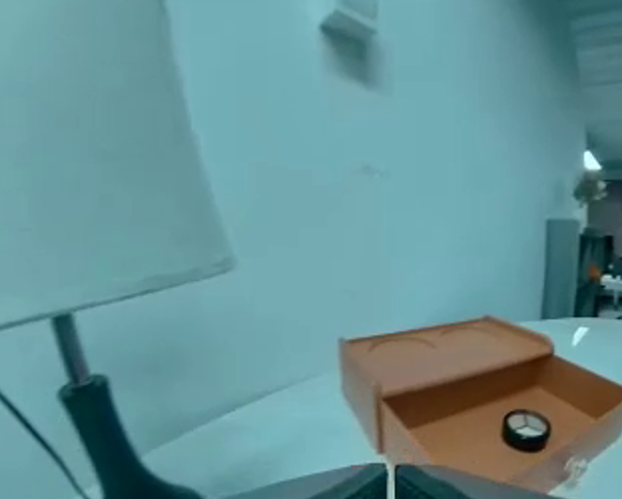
<question>Pick the farther one: point [232, 250] or point [184, 264]. Reply in plain English.</question>
<answer>That's point [232, 250].</answer>
<question>Pick the farther one: point [457, 280] or point [168, 440]. Reply in plain English.</question>
<answer>That's point [457, 280].</answer>
<question>Pick the farther one: point [605, 364] or point [479, 158]. Reply in plain English.</question>
<answer>That's point [479, 158].</answer>
<question>Point [208, 138] — depth? Reply in plain English.</question>
<answer>Around 36.9 cm.</answer>
<question>How long would a straight line from point [208, 138] to point [479, 158] be? Reply in plain English.</question>
<answer>Around 63.2 cm, point to point.</answer>
<question>Length of the straight line joining point [605, 364] and point [457, 280]? Reply in plain English.</question>
<answer>Approximately 36.9 cm.</answer>
<question>Q: distance between point [184, 264] and point [168, 440]? Reply in plain English.</question>
<answer>That's roughly 31.5 cm.</answer>
